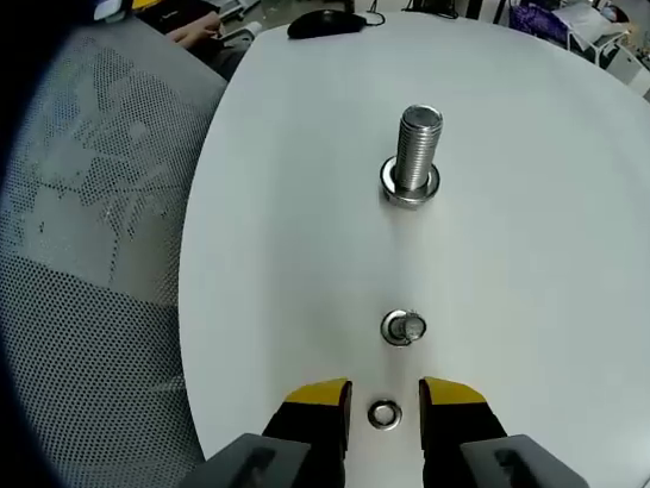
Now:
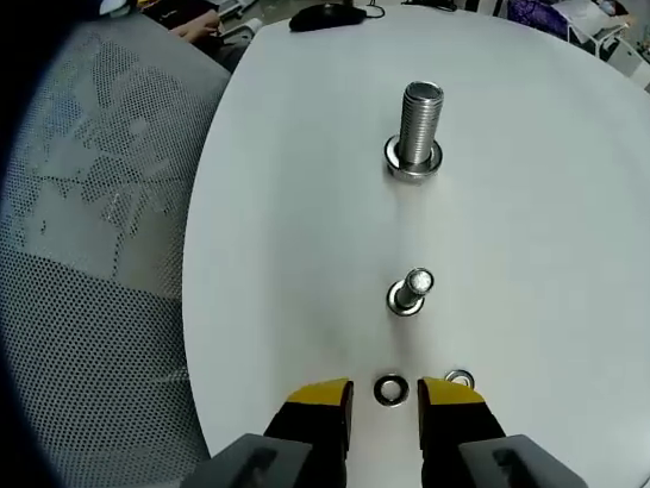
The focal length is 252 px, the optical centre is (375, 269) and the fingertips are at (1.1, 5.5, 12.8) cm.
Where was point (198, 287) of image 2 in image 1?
[195, 295]
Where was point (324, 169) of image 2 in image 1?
[319, 189]
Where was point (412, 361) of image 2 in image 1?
[405, 386]
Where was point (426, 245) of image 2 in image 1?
[424, 270]
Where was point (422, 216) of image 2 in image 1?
[418, 240]
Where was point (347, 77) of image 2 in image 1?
[345, 91]
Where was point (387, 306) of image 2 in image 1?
[381, 334]
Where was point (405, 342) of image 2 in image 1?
[398, 368]
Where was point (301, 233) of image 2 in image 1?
[296, 253]
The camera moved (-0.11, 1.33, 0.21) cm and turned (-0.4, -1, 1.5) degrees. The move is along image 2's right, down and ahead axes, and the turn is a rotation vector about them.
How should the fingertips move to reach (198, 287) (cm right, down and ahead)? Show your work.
Same point in image 1: (195, 295)
Lens distortion: too large to triangulate
Depth: about 14.6 cm
Right of the camera: about -12.6 cm
Down from the camera: about 1.3 cm
From the fingertips = (right, down, depth) - fingertips = (-12.6, 1.3, 14.6) - (1.1, 5.5, 12.8) = (-13.7, -4.2, 1.8) cm
Between the fingers? no
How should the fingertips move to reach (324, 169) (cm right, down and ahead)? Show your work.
Same point in image 1: (319, 189)
Lens distortion: too large to triangulate
Depth: about 16.3 cm
Right of the camera: about -3.5 cm
Down from the camera: about -7.0 cm
From the fingertips = (right, down, depth) - fingertips = (-3.5, -7.0, 16.3) - (1.1, 5.5, 12.8) = (-4.6, -12.5, 3.5) cm
Between the fingers? no
